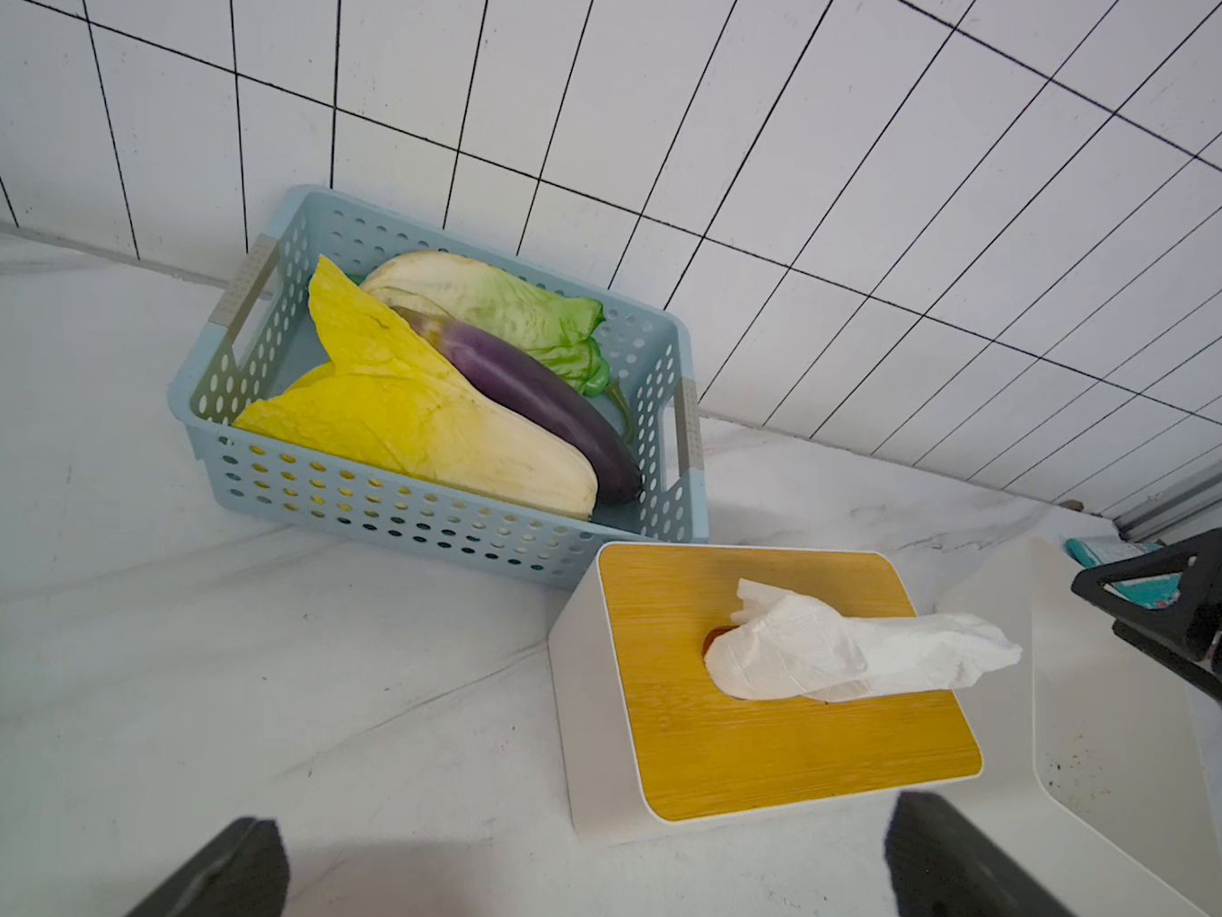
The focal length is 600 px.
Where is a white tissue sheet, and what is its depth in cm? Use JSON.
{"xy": [794, 651], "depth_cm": 26.7}
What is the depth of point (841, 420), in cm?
59.4
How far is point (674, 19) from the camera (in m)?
0.346
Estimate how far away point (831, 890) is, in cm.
35.7
